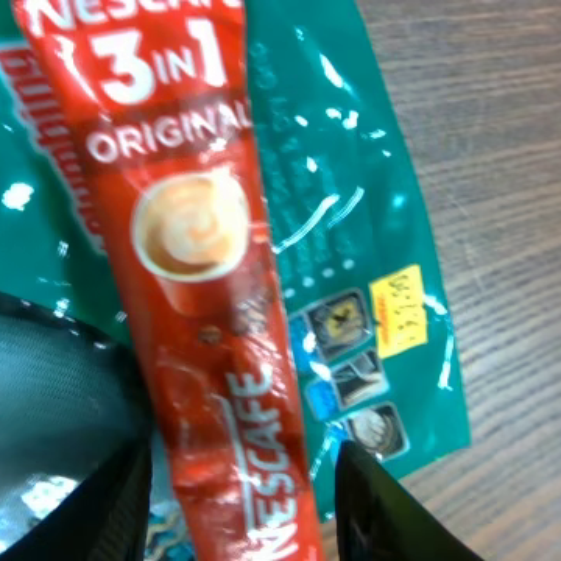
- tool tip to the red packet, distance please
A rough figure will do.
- about 73 mm
